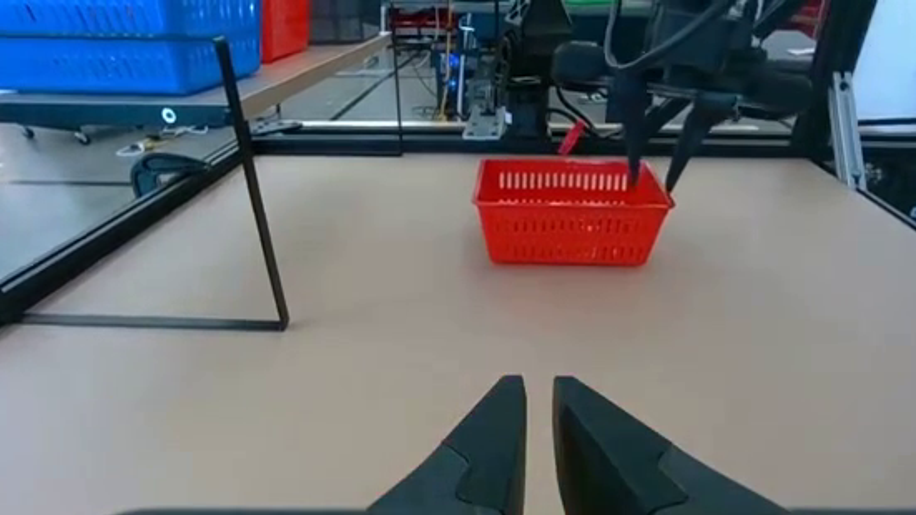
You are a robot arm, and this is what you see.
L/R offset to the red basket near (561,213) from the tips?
Right: 4.6 centimeters.

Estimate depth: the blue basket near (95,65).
33.8 centimeters.

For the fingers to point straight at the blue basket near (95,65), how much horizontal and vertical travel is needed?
Left: 26.1 centimeters, up: 8.2 centimeters.

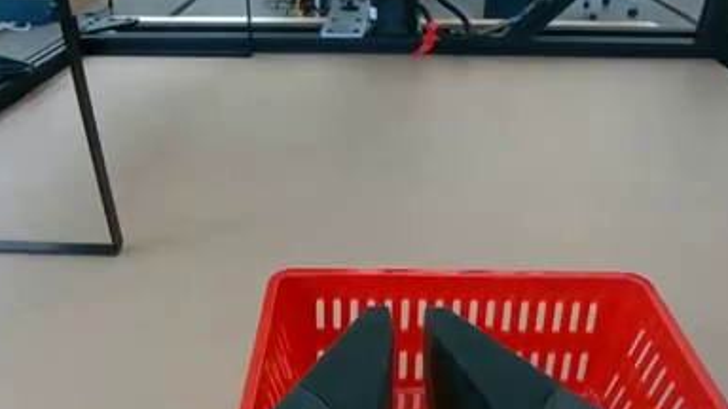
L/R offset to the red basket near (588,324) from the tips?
Right: 8.8 centimeters.

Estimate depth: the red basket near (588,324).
25.7 centimeters.

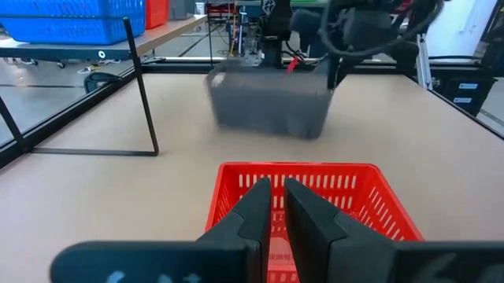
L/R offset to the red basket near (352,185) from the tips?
Right: 8.9 centimeters.

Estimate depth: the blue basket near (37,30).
34.5 centimeters.

